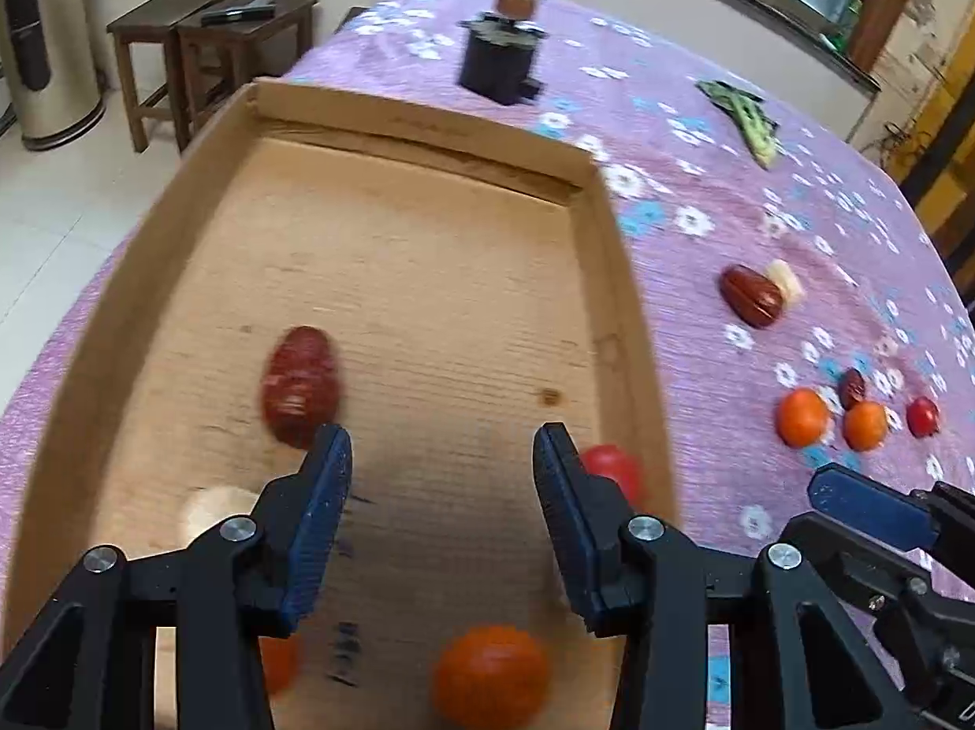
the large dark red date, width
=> 2.8 cm.
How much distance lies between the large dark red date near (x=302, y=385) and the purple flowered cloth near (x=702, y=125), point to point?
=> 47.9 cm.
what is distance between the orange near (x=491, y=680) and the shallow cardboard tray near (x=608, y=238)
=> 20.5 cm.
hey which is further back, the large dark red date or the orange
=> The large dark red date.
